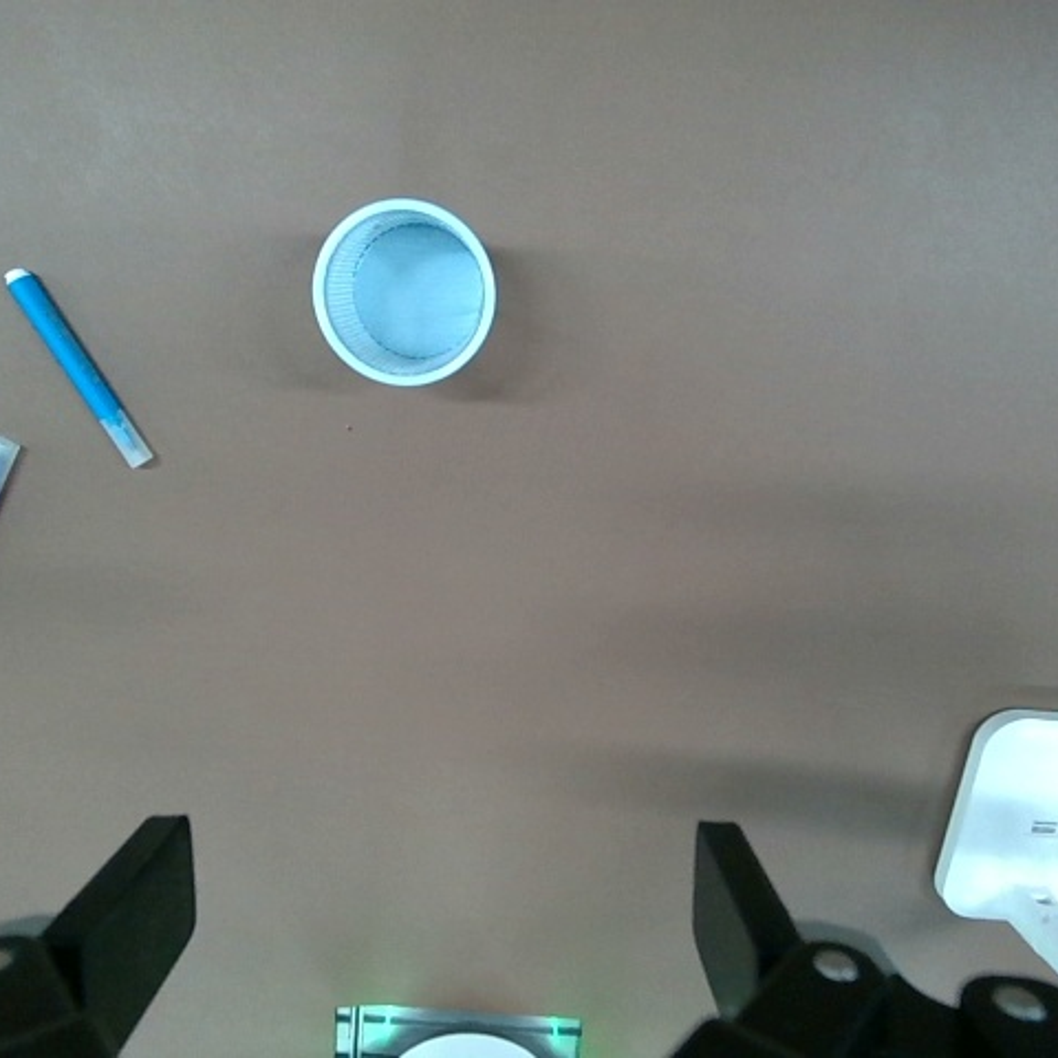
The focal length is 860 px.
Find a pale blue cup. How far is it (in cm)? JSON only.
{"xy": [404, 276], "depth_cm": 50.9}
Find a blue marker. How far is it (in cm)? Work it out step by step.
Location: (27, 292)
Edges: (13, 269), (143, 464)
Apparent size = √((143 - 13)² + (464 - 269)²) = 234 px
Actual size ≈ 13.4 cm
Distance = focal length · actual size / apparent size = 860 · 13.4 / 234 = 49.2 cm
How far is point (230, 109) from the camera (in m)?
0.485
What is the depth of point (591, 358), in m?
0.527
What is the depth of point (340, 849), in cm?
62.7
